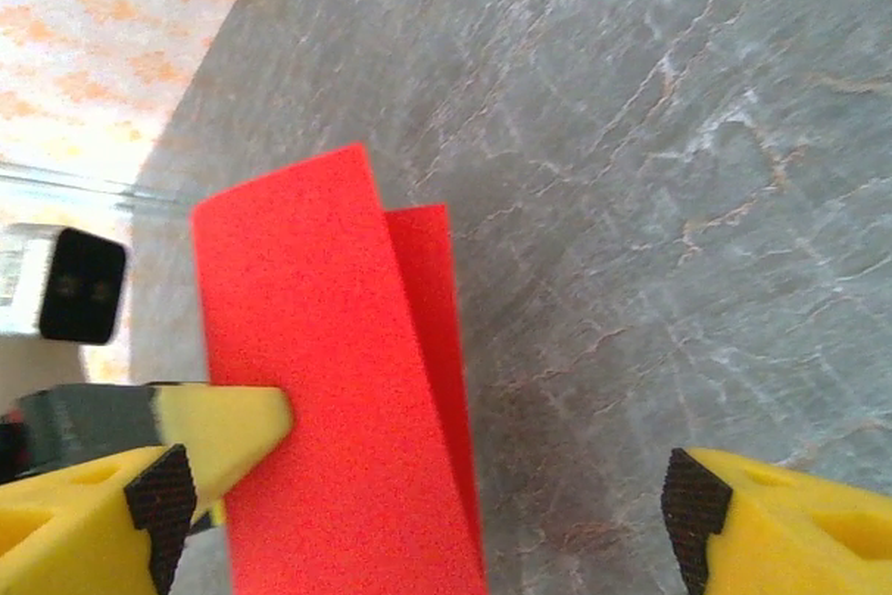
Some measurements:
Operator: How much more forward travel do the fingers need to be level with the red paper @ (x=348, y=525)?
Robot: About 5 centimetres, forward only.
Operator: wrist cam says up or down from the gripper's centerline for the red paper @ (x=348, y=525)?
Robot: Head down to aim at the red paper @ (x=348, y=525).
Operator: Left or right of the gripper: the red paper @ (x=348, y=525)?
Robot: Left, judging by the image.
